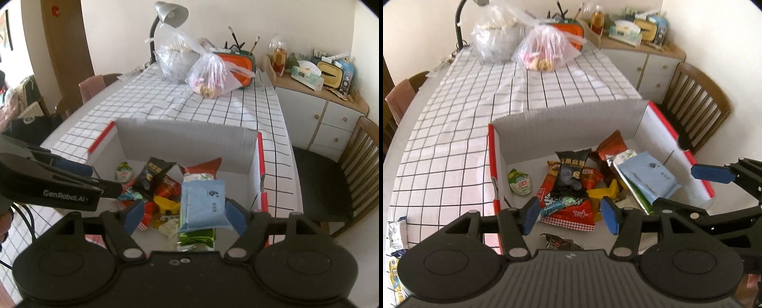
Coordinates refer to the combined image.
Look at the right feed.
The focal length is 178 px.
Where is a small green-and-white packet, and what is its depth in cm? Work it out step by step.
Position in the image: (520, 182)
Opposite edges: (519, 171), (519, 195)
Span in the image = 195 - 171 = 24 px
Real span ≈ 3.9 cm
Distance = focal length * real span / span in the image = 178 * 3.9 / 24 = 28.9 cm
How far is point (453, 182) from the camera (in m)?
0.28
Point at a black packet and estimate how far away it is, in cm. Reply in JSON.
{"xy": [571, 175], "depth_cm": 24.6}
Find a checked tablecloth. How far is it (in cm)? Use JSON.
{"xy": [466, 118], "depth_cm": 38.4}
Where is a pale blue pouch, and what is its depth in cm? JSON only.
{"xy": [648, 177], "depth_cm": 22.0}
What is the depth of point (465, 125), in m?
0.37
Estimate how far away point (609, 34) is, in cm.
75.5
